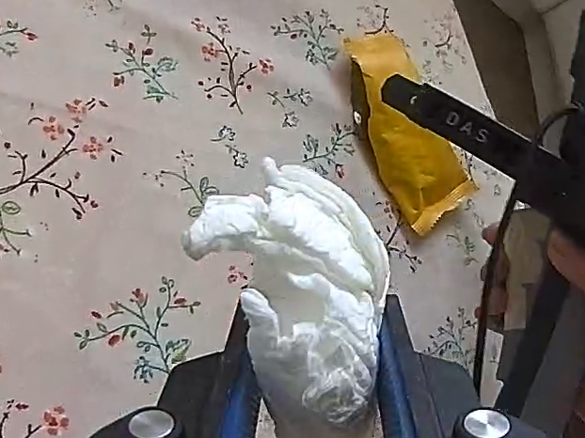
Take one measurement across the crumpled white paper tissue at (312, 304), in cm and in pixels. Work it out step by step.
True size ≈ 4.8 cm
Endpoints: (258, 194), (370, 421)
Size in pixels = √((370 - 258)² + (421 - 194)²) = 253 px
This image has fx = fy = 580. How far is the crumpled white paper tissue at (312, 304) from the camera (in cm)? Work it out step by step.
Depth = focal length · true size / size in pixels = 580 · 4.8 / 253 = 11.0 cm
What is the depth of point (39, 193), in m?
0.221
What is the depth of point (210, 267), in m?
0.262
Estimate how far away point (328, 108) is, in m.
0.351
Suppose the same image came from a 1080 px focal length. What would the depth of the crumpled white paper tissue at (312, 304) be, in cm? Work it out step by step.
Depth = focal length · true size / size in pixels = 1080 · 4.8 / 253 = 20.5 cm
